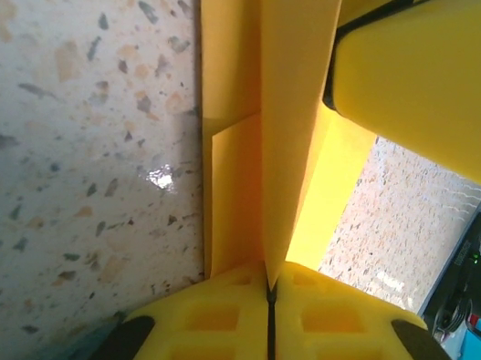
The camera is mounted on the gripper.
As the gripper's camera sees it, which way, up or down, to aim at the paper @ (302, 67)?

up

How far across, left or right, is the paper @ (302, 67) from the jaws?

5 mm right

